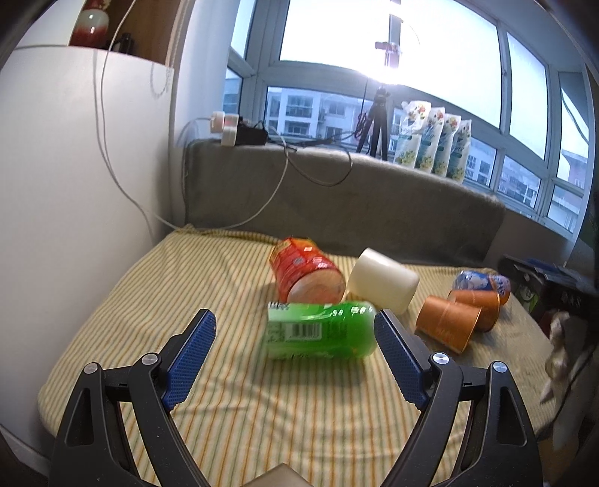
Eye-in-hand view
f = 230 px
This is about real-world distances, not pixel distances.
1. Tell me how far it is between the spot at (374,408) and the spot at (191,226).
Estimated: 49.7 cm.
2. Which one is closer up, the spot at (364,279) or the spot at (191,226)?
The spot at (364,279) is closer to the camera.
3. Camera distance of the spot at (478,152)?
The depth is 102.5 cm.
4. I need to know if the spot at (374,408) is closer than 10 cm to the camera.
No.
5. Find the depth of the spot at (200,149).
The depth is 43.8 cm.
